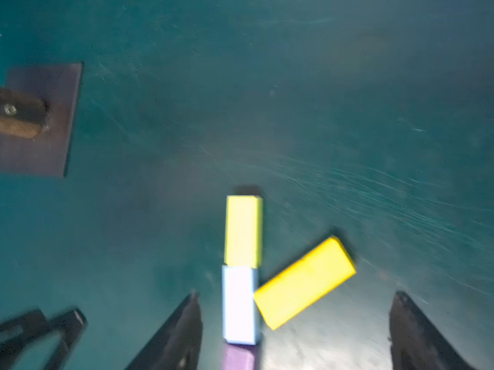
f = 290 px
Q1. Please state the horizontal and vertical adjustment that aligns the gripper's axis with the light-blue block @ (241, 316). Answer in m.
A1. Left: 0.045m and down: 0.157m

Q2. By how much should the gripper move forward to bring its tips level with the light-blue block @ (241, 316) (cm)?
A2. 11.7cm

